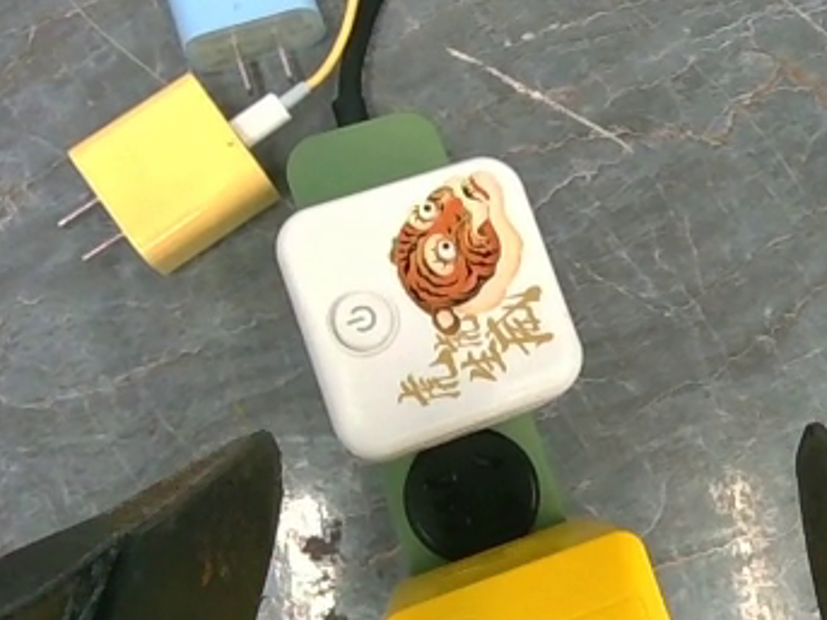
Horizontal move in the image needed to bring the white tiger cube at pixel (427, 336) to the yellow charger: left.
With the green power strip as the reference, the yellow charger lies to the left in the picture.
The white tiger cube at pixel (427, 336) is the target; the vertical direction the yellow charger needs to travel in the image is down.
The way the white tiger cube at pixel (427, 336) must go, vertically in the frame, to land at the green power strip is down.
